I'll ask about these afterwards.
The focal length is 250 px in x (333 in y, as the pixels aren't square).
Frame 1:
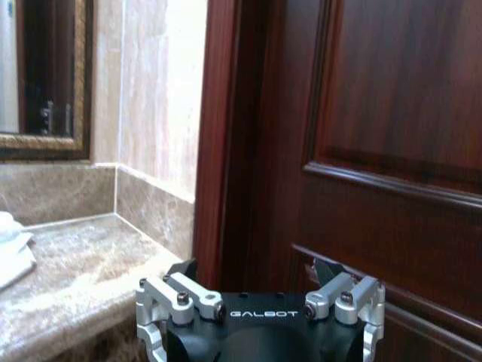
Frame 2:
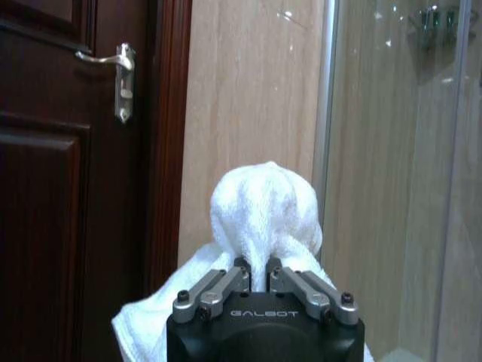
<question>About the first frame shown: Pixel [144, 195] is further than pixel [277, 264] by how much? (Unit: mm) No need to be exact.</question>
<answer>119</answer>
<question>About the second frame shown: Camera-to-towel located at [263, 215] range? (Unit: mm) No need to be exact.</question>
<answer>223</answer>
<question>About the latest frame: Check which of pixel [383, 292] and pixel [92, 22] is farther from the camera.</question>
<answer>pixel [383, 292]</answer>
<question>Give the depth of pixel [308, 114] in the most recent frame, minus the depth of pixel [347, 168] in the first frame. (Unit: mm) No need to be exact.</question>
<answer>394</answer>
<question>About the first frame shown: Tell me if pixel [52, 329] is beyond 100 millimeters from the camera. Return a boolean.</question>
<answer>True</answer>
